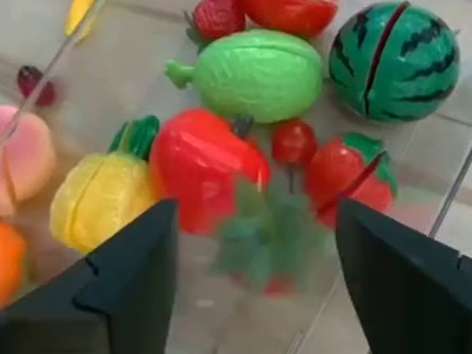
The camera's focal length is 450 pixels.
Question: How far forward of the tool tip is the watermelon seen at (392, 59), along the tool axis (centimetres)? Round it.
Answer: 11 centimetres

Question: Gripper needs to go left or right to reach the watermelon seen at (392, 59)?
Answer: Right

